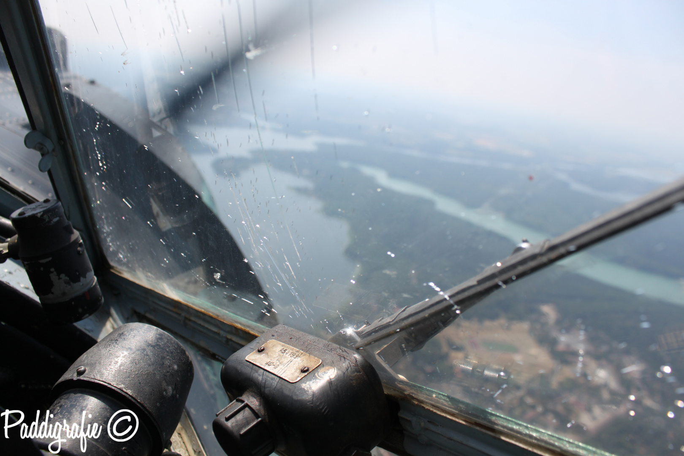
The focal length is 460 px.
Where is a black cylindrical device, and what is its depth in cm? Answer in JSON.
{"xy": [55, 261], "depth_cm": 36.1}
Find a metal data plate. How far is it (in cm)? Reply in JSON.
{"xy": [283, 360], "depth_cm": 25.5}
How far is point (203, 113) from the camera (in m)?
0.295
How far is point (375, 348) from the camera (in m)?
0.273
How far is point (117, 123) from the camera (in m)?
0.370
